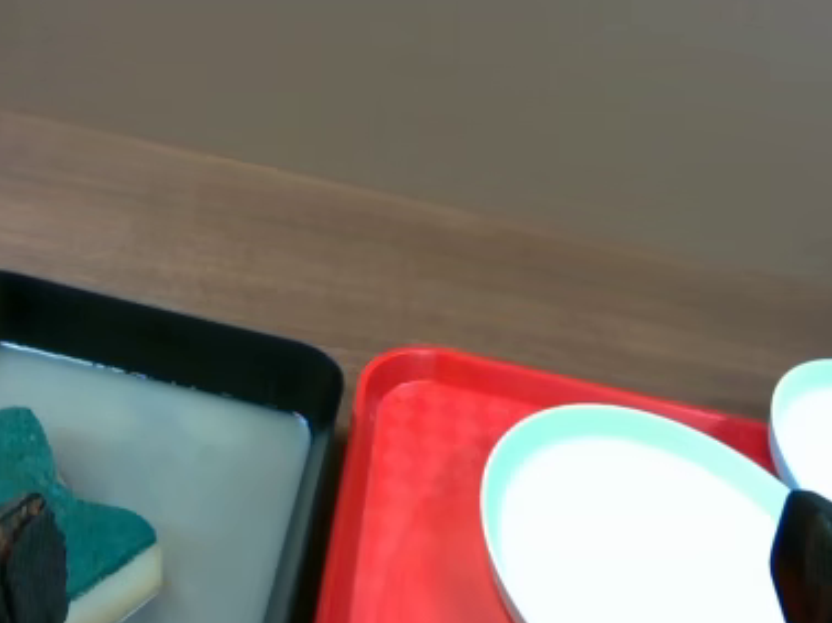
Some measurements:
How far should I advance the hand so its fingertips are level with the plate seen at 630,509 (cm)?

approximately 19.5 centimeters

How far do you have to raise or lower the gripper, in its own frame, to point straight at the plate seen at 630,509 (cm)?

18.4 centimeters down

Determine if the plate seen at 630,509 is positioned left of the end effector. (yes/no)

no

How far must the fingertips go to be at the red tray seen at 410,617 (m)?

approximately 0.198 meters

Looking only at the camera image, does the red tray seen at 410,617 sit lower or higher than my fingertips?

lower

